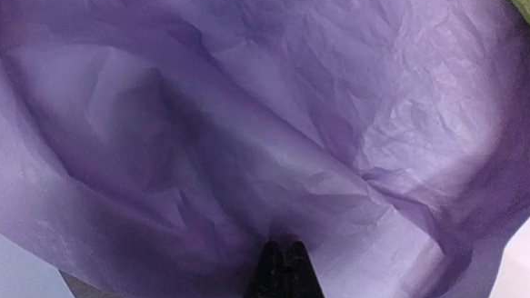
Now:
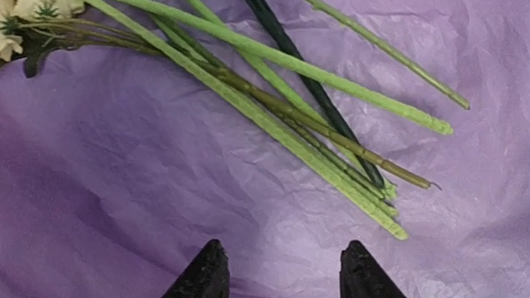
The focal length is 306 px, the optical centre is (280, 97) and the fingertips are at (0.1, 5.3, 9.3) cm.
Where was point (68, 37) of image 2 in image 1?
out of view
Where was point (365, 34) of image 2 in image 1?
out of view
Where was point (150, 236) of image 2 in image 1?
[269, 90]
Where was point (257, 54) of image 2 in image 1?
out of view
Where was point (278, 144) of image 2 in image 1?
out of view
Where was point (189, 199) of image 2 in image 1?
[336, 39]
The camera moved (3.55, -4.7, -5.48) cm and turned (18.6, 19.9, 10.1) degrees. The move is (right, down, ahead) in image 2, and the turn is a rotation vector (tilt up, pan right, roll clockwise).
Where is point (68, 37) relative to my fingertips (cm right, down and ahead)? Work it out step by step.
Match in image 1: out of view, so can't triangulate
Depth ~ 19.1 cm
Right of the camera ~ -16.1 cm
Down from the camera ~ -4.5 cm
Offset = (right, down, depth) - fingertips = (-16.1, -4.5, 19.1) - (0.1, 5.3, 9.3) = (-16.2, -9.8, 9.8) cm
Between the fingers? no
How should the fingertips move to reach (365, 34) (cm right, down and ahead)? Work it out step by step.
Match in image 1: out of view, so can't triangulate
Depth ~ 16.2 cm
Right of the camera ~ 4.7 cm
Down from the camera ~ -3.5 cm
Offset = (right, down, depth) - fingertips = (4.7, -3.5, 16.2) - (0.1, 5.3, 9.3) = (4.6, -8.8, 6.9) cm
Between the fingers? no
